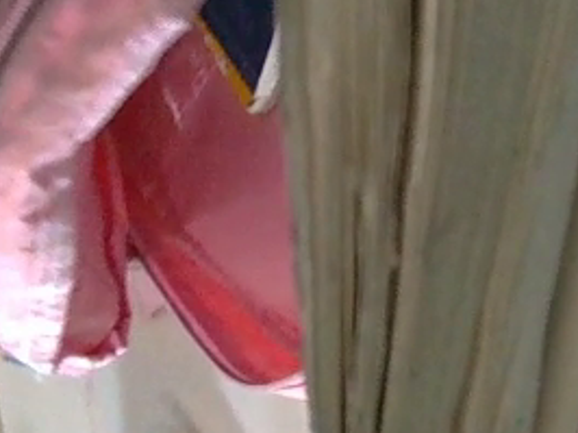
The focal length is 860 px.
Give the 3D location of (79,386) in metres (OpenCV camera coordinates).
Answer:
(-0.159, 0.130, 0.675)

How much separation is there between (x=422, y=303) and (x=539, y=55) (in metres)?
0.017

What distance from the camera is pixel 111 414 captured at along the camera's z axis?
63.5 centimetres

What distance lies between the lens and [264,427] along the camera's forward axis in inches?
18.92

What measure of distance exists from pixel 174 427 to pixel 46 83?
15.38 inches

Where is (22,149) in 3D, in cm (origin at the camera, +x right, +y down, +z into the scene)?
(-6.6, -1.7, 22.1)

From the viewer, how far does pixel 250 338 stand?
39.9 centimetres

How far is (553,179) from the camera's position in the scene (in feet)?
0.170

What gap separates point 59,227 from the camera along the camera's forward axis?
0.798 ft

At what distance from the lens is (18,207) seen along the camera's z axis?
234 mm

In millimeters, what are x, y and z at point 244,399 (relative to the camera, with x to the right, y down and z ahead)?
(-24, 104, 494)

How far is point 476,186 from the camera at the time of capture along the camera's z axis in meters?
0.051

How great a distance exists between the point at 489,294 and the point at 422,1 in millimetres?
18

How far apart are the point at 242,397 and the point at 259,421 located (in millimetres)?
19

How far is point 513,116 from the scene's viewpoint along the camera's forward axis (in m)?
0.051

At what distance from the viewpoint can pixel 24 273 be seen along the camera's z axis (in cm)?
25.4
